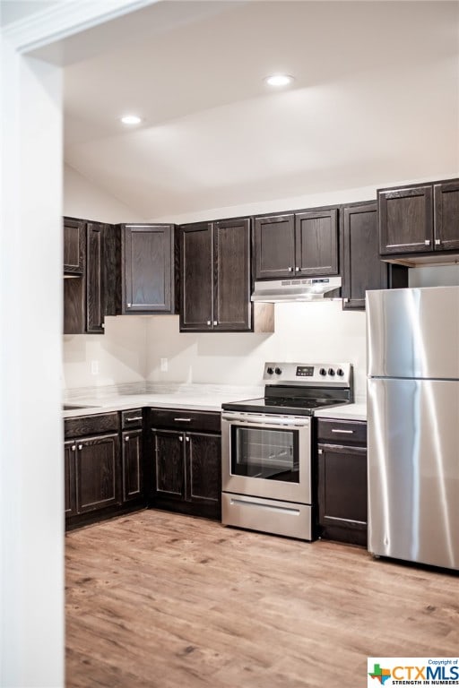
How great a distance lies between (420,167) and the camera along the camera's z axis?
4.57 m

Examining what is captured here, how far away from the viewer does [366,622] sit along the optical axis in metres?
3.23

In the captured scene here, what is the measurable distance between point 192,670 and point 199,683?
0.10 metres

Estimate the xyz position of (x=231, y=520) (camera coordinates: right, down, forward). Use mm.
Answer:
(16, 1232, 4824)

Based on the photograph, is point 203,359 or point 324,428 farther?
point 203,359

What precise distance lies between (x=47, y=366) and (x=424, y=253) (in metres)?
2.78

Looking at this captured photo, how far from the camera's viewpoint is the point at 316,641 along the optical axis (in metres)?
3.03

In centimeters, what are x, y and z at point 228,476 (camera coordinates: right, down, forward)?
(-1, 93, 486)

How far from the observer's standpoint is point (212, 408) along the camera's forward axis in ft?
16.3

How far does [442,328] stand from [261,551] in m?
1.77

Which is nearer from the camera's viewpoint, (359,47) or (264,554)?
(359,47)

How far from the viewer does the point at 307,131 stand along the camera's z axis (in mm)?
4348

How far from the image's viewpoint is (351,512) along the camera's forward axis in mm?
4348

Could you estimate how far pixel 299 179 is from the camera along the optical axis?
16.5ft

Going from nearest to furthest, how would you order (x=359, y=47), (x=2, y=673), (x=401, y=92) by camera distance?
(x=2, y=673) → (x=359, y=47) → (x=401, y=92)

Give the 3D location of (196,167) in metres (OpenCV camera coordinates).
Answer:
(-0.24, -1.31, 5.09)

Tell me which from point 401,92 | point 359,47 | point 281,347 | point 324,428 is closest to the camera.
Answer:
point 359,47

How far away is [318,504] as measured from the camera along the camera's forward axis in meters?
4.50

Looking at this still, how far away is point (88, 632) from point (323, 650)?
1058 mm

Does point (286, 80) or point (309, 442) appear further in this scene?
point (309, 442)

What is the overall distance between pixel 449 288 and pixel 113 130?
93.1 inches

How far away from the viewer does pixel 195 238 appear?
5.38 m

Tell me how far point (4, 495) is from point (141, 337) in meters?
4.11
